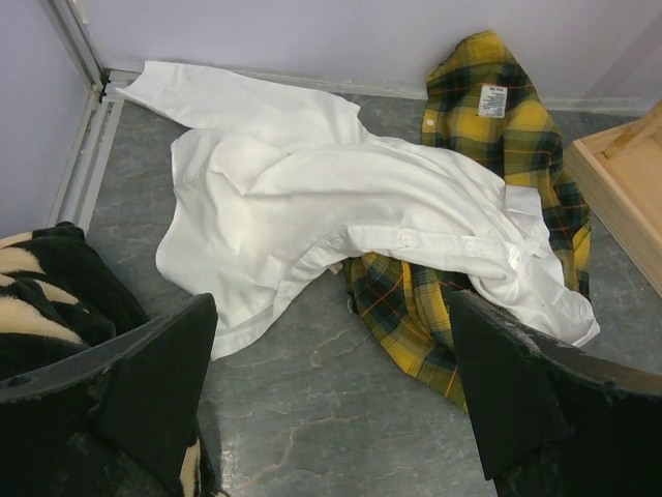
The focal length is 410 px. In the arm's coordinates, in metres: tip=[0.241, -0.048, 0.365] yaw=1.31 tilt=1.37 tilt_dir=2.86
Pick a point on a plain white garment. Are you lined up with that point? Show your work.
Plain white garment: pixel (288, 191)
Where the gripper would land if it went straight down: (300, 409)
Offset right in the image: about -0.026 m
Offset up in the image: about 0.240 m
Image right, in the arm's axes = (cos(yaw), sin(yaw)) = (cos(1.31), sin(1.31)) = (0.258, 0.966)
Image up, in the arm's axes = (-sin(yaw), cos(yaw)) = (-0.966, 0.258)
Move = offset right * image right + offset up * image up = -0.026 * (0.258, 0.966) + 0.240 * (-0.966, 0.258) = (-0.239, 0.037) m
New position = tip + move = (0.241, -0.048) + (-0.239, 0.037) = (0.002, -0.011) m
Length of the move = sqrt((-0.239)^2 + 0.037^2) = 0.242 m
Lined up (within 0.02 m)? 0.242 >= 0.02, so no
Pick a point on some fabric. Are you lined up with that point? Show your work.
Fabric: pixel (65, 304)
Where the gripper would land if it went straight down: (300, 409)
Offset right in the image: about -0.192 m
Offset up in the image: about 0.055 m
Image right, in the arm's axes = (cos(yaw), sin(yaw)) = (cos(1.31), sin(1.31)) = (0.258, 0.966)
Image up, in the arm's axes = (-sin(yaw), cos(yaw)) = (-0.966, 0.258)
Move = offset right * image right + offset up * image up = -0.192 * (0.258, 0.966) + 0.055 * (-0.966, 0.258) = (-0.103, -0.171) m
New position = tip + move = (0.241, -0.048) + (-0.103, -0.171) = (0.138, -0.219) m
Length of the move = sqrt((-0.103)^2 + (-0.171)^2) = 0.200 m
Lined up (within 0.02 m)? 0.200 >= 0.02, so no
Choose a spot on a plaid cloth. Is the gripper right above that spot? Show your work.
Plaid cloth: pixel (400, 299)
Where the gripper would land if it went straight down: (300, 409)
Offset right in the image: about 0.110 m
Offset up in the image: about 0.112 m
Image right, in the arm's axes = (cos(yaw), sin(yaw)) = (cos(1.31), sin(1.31)) = (0.258, 0.966)
Image up, in the arm's axes = (-sin(yaw), cos(yaw)) = (-0.966, 0.258)
Move = offset right * image right + offset up * image up = 0.110 * (0.258, 0.966) + 0.112 * (-0.966, 0.258) = (-0.080, 0.135) m
New position = tip + move = (0.241, -0.048) + (-0.080, 0.135) = (0.161, 0.087) m
Length of the move = sqrt((-0.080)^2 + 0.135^2) = 0.157 m
Lined up (within 0.02 m)? 0.157 >= 0.02, so no
